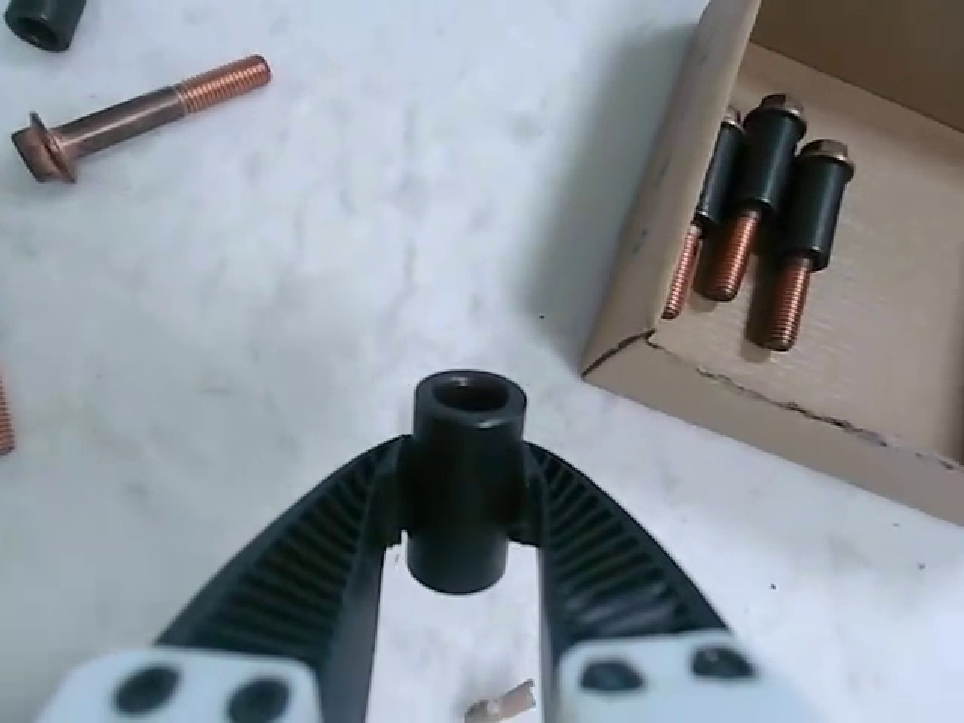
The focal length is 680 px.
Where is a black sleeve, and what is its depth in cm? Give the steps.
Location: (466, 497)
Endpoints: (449, 594), (480, 371)
Apparent span = sqrt((480 - 449)^2 + (594 - 371)^2) = 225 px
True span: about 4.2 cm
Depth = focal length * true span / apparent span = 680 * 4.2 / 225 = 12.7 cm
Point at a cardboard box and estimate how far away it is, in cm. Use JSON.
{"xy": [655, 241], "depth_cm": 18.2}
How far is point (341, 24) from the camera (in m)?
0.232
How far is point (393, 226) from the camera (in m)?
0.214
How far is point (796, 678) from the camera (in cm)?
19.5
